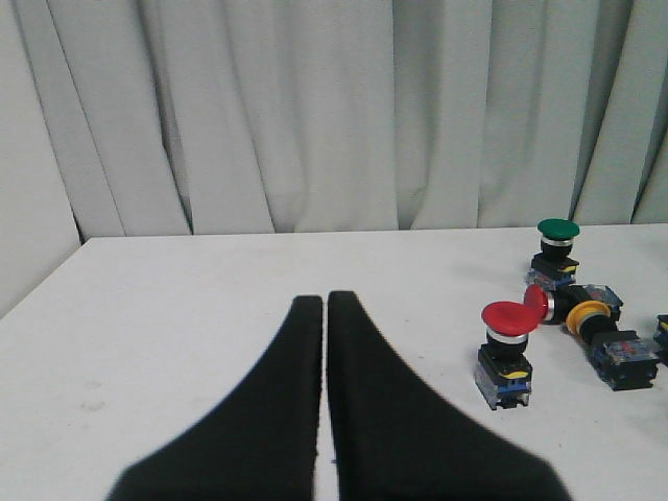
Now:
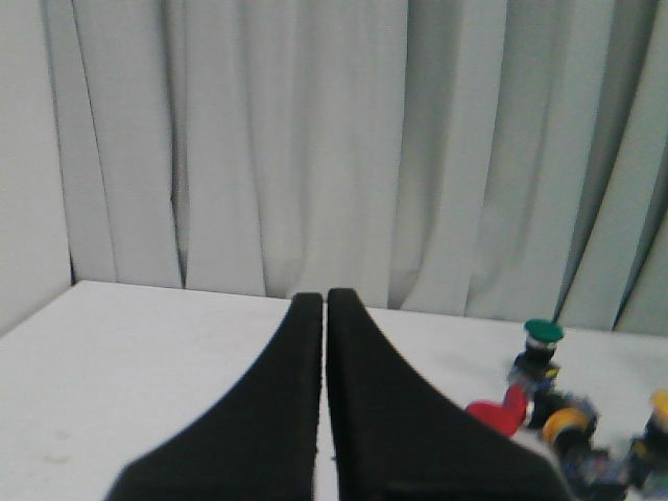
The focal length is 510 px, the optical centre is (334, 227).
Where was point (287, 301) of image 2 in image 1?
[297, 234]
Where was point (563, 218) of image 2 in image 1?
[570, 111]
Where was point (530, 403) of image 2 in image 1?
[551, 299]
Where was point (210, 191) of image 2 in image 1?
[202, 131]
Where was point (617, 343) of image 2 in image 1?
[635, 233]
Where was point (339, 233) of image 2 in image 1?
[340, 158]
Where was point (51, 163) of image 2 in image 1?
[35, 122]
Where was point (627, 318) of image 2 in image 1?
[644, 206]
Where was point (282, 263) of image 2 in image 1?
[286, 197]
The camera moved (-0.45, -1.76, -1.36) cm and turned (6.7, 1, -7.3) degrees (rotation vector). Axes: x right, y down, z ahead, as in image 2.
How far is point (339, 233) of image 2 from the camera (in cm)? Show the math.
Same point in image 1: (340, 158)
Lens distortion: small
Without the rotation = (340, 158) rotated by (-6.7, -1, 7.3) degrees = (336, 219)
Disparity in y = 219 - 233 = -14 px
Pixels from centre = 219 - 227 = -8 px
Depth = (focal length * move down - pixels from centre * move ahead) / disparity = (510 * (-1.76) - (-8) * (-1.36)) / (-14) = (-897.6 - 10.88) / (-14) = -908.48 / (-14) = 64.9 cm
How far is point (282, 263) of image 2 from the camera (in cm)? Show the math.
Same point in image 1: (286, 197)
Lens distortion: small
Without the rotation = (286, 197) rotated by (-6.7, -1, 7.3) degrees = (277, 250)
Disparity in y = 250 - 263 = -13 px
Pixels from centre = 250 - 227 = 23 px
Depth = (focal length * move down - pixels from centre * move ahead) / disparity = (510 * (-1.76) - 23 * (-1.36)) / (-13) = (-897.6 - (-31.28)) / (-13) = -866.32 / (-13) = 66.6 cm
